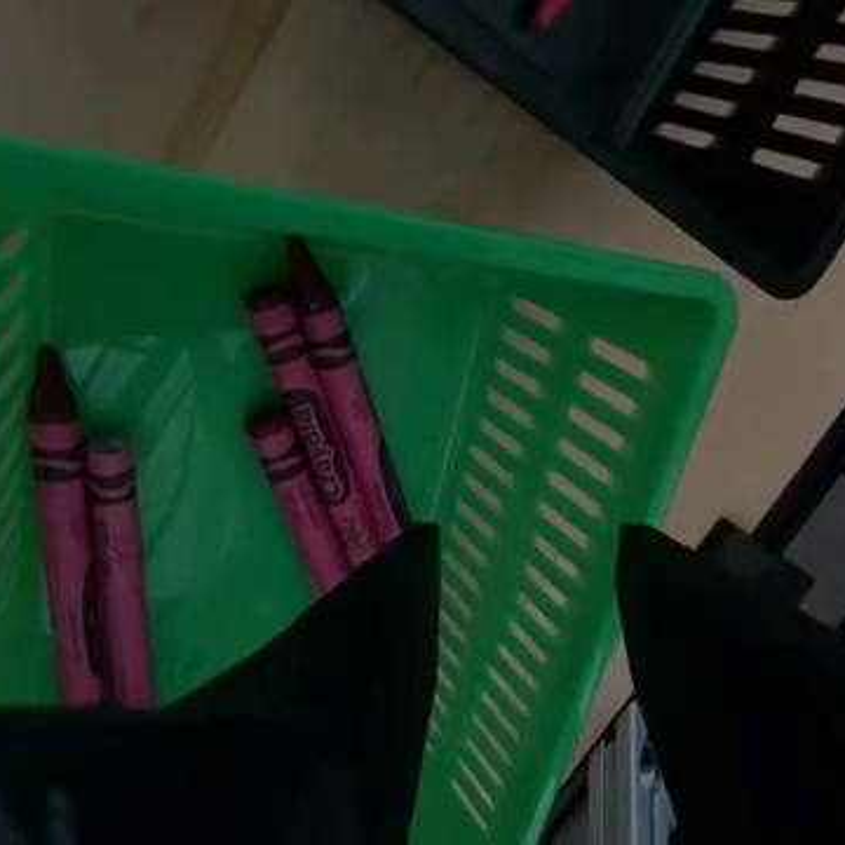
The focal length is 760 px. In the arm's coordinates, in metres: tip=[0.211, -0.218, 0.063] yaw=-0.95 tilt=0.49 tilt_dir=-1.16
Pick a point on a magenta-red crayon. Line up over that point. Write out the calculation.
Magenta-red crayon: pixel (268, 423)
Going straight down, the gripper lands at: (381, 409)
Offset right in the picture ≈ -0.023 m
Offset up in the picture ≈ 0.000 m
Picture right, in the arm's axes = (cos(yaw), sin(yaw)) = (cos(-0.95), sin(-0.95)) = (0.582, -0.813)
Picture up, in the arm's axes = (-sin(yaw), cos(yaw)) = (0.813, 0.582)
Move = offset right * picture right + offset up * picture up = -0.023 * (0.582, -0.813) + 0.000 * (0.813, 0.582) = (-0.013, 0.019) m
New position = tip + move = (0.211, -0.218) + (-0.013, 0.019) = (0.198, -0.199) m
Length of the move = sqrt((-0.013)^2 + 0.019^2) = 0.023 m
Lined up already (within 0.02 m)? 0.023 >= 0.02, so no
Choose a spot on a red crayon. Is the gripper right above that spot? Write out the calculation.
Red crayon: pixel (113, 468)
Going straight down, the gripper lands at: (381, 409)
Offset right in the picture ≈ -0.052 m
Offset up in the picture ≈ -0.001 m
Picture right, in the arm's axes = (cos(yaw), sin(yaw)) = (cos(-0.95), sin(-0.95)) = (0.582, -0.813)
Picture up, in the arm's axes = (-sin(yaw), cos(yaw)) = (0.813, 0.582)
Move = offset right * picture right + offset up * picture up = -0.052 * (0.582, -0.813) + (-0.001) * (0.813, 0.582) = (-0.031, 0.042) m
New position = tip + move = (0.211, -0.218) + (-0.031, 0.042) = (0.180, -0.176) m
Length of the move = sqrt((-0.031)^2 + 0.042^2) = 0.052 m
Lined up (within 0.02 m)? 0.052 >= 0.02, so no
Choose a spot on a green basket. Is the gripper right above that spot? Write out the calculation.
Green basket: pixel (541, 343)
Going straight down, the gripper lands at: (381, 409)
Offset right in the picture ≈ 0.031 m
Offset up in the picture ≈ 0.014 m
Picture right, in the arm's axes = (cos(yaw), sin(yaw)) = (cos(-0.95), sin(-0.95)) = (0.582, -0.813)
Picture up, in the arm's axes = (-sin(yaw), cos(yaw)) = (0.813, 0.582)
Move = offset right * picture right + offset up * picture up = 0.031 * (0.582, -0.813) + 0.014 * (0.813, 0.582) = (0.029, -0.017) m
New position = tip + move = (0.211, -0.218) + (0.029, -0.017) = (0.240, -0.235) m
Length of the move = sqrt(0.029^2 + (-0.017)^2) = 0.034 m
Lined up (within 0.02 m)? 0.034 >= 0.02, so no
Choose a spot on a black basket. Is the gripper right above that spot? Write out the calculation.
Black basket: pixel (745, 104)
Going straight down, the gripper lands at: (381, 409)
Offset right in the picture ≈ 0.068 m
Offset up in the picture ≈ 0.059 m
Picture right, in the arm's axes = (cos(yaw), sin(yaw)) = (cos(-0.95), sin(-0.95)) = (0.582, -0.813)
Picture up, in the arm's axes = (-sin(yaw), cos(yaw)) = (0.813, 0.582)
Move = offset right * picture right + offset up * picture up = 0.068 * (0.582, -0.813) + 0.059 * (0.813, 0.582) = (0.088, -0.021) m
New position = tip + move = (0.211, -0.218) + (0.088, -0.021) = (0.299, -0.239) m
Length of the move = sqrt(0.088^2 + (-0.021)^2) = 0.090 m
Lined up (within 0.02 m)? 0.090 >= 0.02, so no
